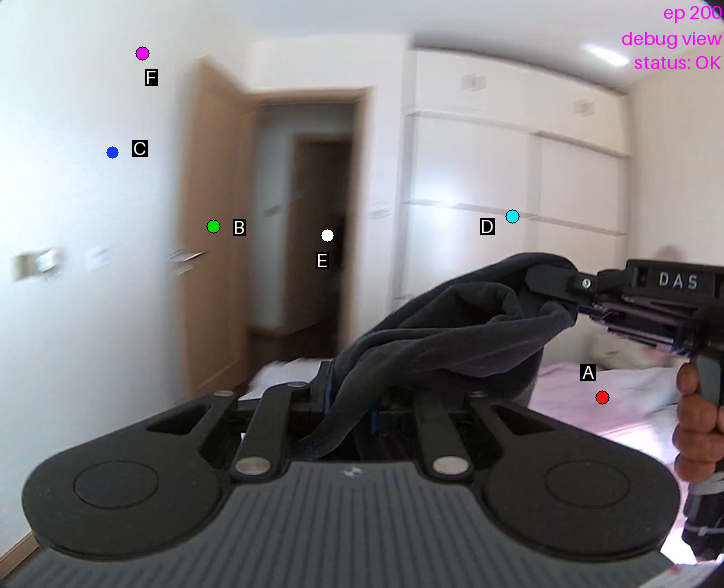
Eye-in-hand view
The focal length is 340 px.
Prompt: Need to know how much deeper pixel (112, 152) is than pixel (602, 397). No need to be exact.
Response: about 1 ft

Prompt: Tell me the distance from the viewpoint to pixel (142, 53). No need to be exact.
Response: about 4 ft

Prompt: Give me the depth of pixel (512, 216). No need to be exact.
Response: about 7 ft

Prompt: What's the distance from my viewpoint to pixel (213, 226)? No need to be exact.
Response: about 6 ft

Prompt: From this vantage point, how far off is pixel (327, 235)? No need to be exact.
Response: about 11 ft

